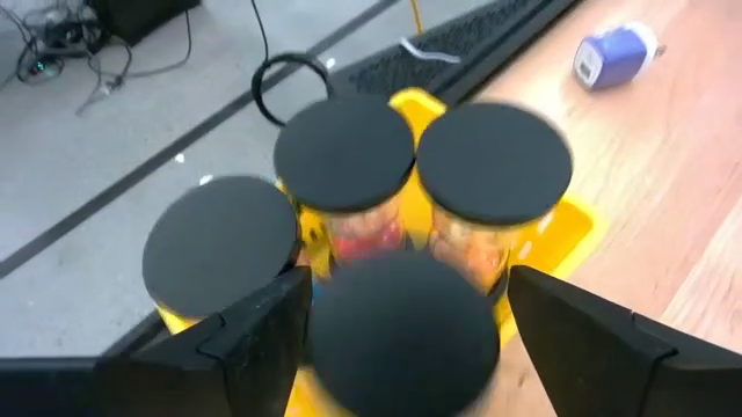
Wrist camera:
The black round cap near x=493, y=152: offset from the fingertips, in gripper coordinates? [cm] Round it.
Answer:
3 centimeters to the right, 3 centimeters up, 1 centimeter forward.
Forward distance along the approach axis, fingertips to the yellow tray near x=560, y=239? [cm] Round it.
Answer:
Around 5 centimeters.
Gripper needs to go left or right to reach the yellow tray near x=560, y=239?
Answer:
Right.
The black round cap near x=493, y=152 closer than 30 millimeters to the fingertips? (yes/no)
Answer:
No.
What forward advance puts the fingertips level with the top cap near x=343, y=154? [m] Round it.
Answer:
Around 0.02 meters.
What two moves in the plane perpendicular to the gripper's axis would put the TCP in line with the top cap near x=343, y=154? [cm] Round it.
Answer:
The alignment correction needed for the top cap near x=343, y=154 in the gripper's frame is 2 centimeters to the left and 3 centimeters up.
